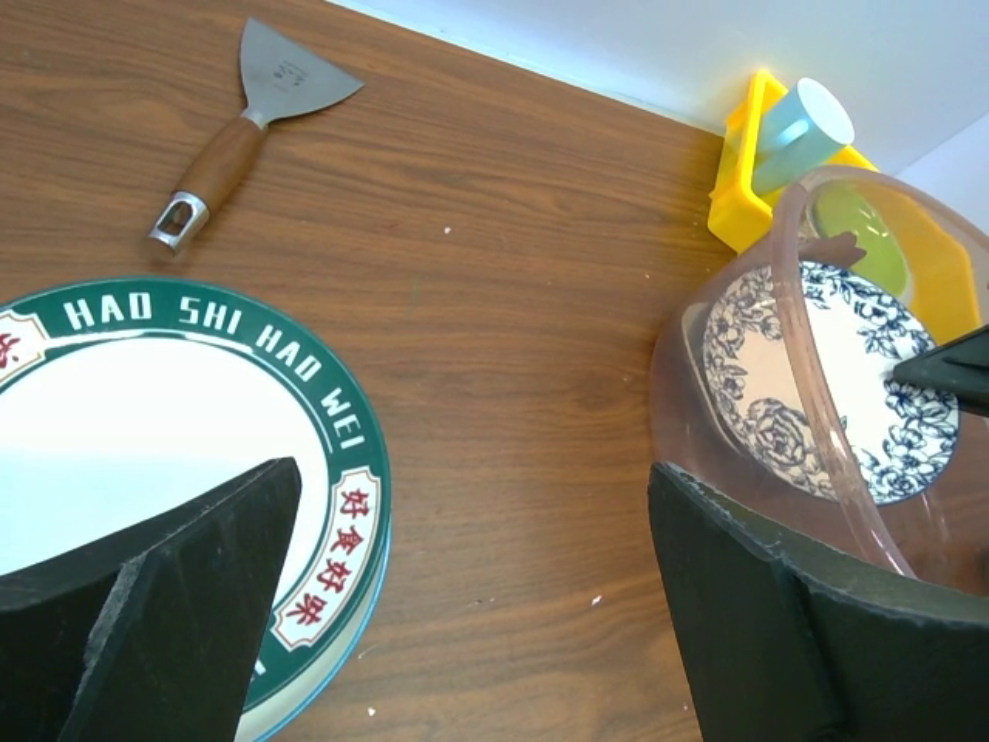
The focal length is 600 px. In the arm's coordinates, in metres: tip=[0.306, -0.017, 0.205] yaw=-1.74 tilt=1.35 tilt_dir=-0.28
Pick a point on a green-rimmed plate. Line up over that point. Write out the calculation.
Green-rimmed plate: at (186, 450)
Spot straight below the gripper: (330, 576)
Offset right in the image ≈ -0.072 m
Offset up in the image ≈ 0.053 m
Image right, in the arm's axes = (cos(yaw), sin(yaw)) = (cos(-1.74), sin(-1.74)) = (-0.168, -0.986)
Image up, in the arm's axes = (-sin(yaw), cos(yaw)) = (0.986, -0.168)
Move = offset right × image right + offset up × image up = -0.072 × (-0.168, -0.986) + 0.053 × (0.986, -0.168) = (0.064, 0.062) m
New position = tip + move = (0.306, -0.017) + (0.064, 0.062) = (0.370, 0.045) m
Distance to move = √(0.064² + 0.062²) = 0.089 m
Lined up to begin with (within 0.02 m)? 0.089 ≥ 0.02, so no
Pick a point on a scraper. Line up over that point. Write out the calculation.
Scraper: at (255, 116)
Spot straight below the gripper: (330, 576)
Offset right in the image ≈ -0.081 m
Offset up in the image ≈ 0.276 m
Image right, in the arm's axes = (cos(yaw), sin(yaw)) = (cos(-1.74), sin(-1.74)) = (-0.168, -0.986)
Image up, in the arm's axes = (-sin(yaw), cos(yaw)) = (0.986, -0.168)
Move = offset right × image right + offset up × image up = -0.081 × (-0.168, -0.986) + 0.276 × (0.986, -0.168) = (0.286, 0.033) m
New position = tip + move = (0.306, -0.017) + (0.286, 0.033) = (0.592, 0.016) m
Distance to move = √(0.286² + 0.033²) = 0.288 m
Lined up to begin with (within 0.02 m)? 0.288 ≥ 0.02, so no
